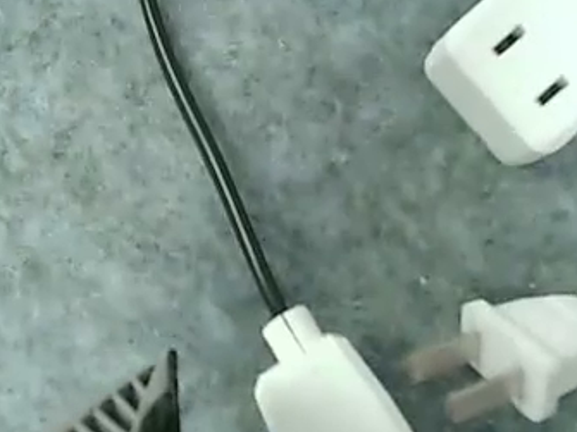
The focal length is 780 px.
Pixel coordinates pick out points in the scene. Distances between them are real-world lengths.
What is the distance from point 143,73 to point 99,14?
0.016 m

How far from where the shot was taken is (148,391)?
11.1cm

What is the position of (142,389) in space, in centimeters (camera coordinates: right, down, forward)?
(-2.1, 2.5, 11.2)

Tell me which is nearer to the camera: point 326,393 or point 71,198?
point 326,393

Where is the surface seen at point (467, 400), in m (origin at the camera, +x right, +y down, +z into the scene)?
(0.033, 0.034, 0.142)

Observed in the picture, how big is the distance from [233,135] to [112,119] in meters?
0.025

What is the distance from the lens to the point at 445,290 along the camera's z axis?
15.4 centimetres

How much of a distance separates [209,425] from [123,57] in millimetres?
78

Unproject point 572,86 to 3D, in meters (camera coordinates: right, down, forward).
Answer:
(0.050, -0.023, 0.140)

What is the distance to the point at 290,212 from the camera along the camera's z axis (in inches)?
6.18

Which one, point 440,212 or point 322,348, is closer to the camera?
point 322,348

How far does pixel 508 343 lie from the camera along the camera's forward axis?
141 millimetres

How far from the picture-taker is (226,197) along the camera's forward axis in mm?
152

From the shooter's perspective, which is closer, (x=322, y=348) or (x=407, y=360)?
(x=322, y=348)

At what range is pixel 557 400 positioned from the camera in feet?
0.465

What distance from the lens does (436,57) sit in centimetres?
14.9

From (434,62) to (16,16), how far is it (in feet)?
0.289

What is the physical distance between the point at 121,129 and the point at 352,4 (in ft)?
0.179

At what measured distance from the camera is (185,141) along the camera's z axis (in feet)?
0.526

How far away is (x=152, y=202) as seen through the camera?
6.23 inches

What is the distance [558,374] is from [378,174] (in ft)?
0.166
